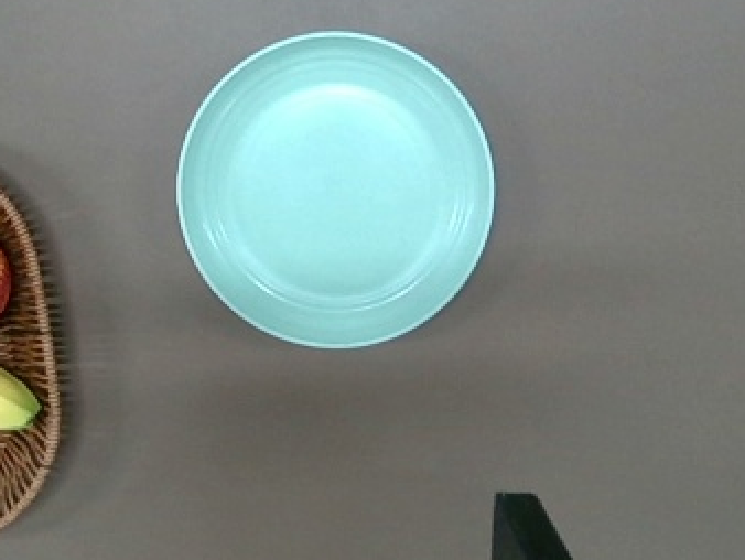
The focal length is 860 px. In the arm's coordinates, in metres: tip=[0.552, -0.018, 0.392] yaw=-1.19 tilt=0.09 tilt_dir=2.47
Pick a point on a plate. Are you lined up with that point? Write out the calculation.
Plate: pixel (338, 190)
Spot straight below the gripper: (327, 205)
Error right in the picture ≈ 0.007 m
Error up in the picture ≈ 0.009 m
Picture right, in the arm's axes = (cos(yaw), sin(yaw)) = (cos(-1.19), sin(-1.19)) = (0.372, -0.928)
Picture up, in the arm's axes = (-sin(yaw), cos(yaw)) = (0.928, 0.372)
Move = error right * picture right + error up * picture up = 0.007 * (0.372, -0.928) + 0.009 * (0.928, 0.372) = (0.011, -0.003) m
New position = tip + move = (0.552, -0.018) + (0.011, -0.003) = (0.563, -0.021) m
Distance to move = sqrt(0.011^2 + (-0.003)^2) = 0.011 m
Lined up (within 0.02 m)? 0.011 < 0.02, so yes
